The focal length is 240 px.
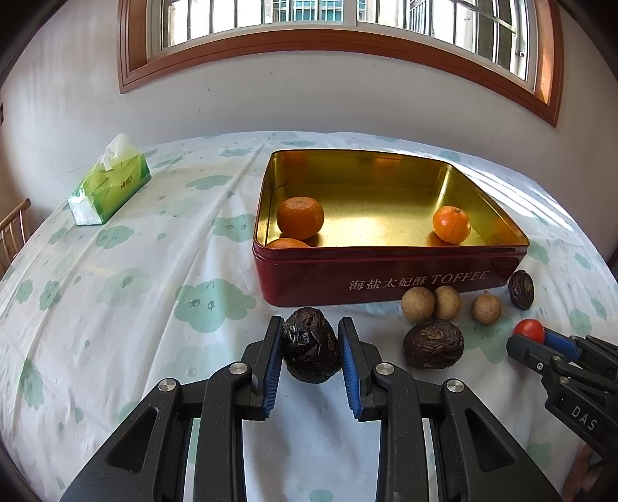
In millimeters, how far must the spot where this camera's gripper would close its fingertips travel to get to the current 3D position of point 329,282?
29

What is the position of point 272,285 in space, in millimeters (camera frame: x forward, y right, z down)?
(147, -24, 15)

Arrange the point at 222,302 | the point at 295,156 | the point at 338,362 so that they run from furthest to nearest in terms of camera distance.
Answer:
the point at 295,156 → the point at 222,302 → the point at 338,362

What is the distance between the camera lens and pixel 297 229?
7.76 inches

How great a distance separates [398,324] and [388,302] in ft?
0.062

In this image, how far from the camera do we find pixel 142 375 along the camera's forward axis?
115mm

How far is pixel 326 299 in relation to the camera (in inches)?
6.19

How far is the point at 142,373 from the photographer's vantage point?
116 millimetres

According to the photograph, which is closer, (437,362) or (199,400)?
(199,400)

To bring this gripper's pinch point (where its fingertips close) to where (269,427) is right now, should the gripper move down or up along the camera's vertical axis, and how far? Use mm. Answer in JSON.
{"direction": "down", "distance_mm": 54}

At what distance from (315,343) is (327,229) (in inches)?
5.59

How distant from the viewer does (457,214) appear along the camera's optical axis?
19.9cm

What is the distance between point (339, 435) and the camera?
10.1 cm

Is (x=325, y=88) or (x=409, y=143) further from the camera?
(x=325, y=88)

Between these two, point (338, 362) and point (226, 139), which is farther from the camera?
point (226, 139)

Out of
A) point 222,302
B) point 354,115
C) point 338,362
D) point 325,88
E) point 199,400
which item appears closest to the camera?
point 199,400

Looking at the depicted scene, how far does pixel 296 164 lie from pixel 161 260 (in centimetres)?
18.2

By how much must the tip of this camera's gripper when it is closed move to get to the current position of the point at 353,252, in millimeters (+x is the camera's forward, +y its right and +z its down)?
(0, 24, -40)

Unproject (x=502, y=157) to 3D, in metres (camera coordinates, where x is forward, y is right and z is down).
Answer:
(0.539, 0.638, -0.346)

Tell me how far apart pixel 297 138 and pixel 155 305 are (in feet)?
1.399

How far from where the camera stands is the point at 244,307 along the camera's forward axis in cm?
15.9

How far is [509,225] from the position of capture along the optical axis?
171mm

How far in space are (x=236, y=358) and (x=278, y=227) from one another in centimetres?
11.7

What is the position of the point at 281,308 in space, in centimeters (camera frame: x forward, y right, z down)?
(16.1, -2.0, 3.2)

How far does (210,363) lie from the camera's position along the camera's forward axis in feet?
0.421

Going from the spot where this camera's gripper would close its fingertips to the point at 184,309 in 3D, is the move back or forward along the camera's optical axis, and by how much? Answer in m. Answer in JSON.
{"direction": "forward", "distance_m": 0.025}

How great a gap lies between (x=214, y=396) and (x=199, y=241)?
0.178 m
